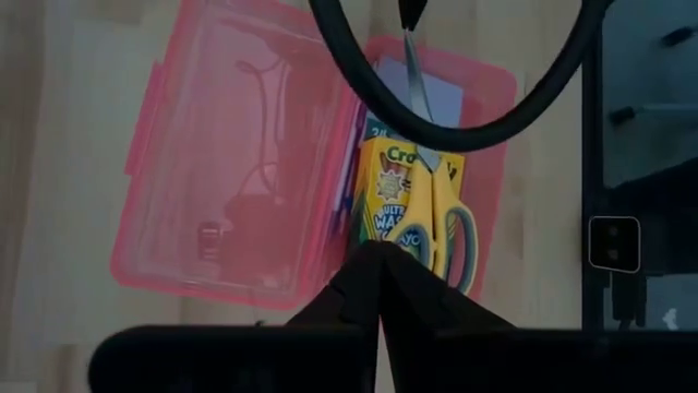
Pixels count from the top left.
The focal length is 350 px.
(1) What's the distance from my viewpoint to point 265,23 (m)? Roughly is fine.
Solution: Close to 0.28 metres.
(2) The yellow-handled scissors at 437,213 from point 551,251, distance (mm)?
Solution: approx 133 millimetres
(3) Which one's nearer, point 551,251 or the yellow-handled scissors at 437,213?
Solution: Pretty sure it's the yellow-handled scissors at 437,213.
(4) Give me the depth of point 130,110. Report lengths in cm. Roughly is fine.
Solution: It's 27 centimetres away.
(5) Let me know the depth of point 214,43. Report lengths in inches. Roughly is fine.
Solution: It's 11 inches away.
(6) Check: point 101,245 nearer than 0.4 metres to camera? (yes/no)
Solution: Yes.
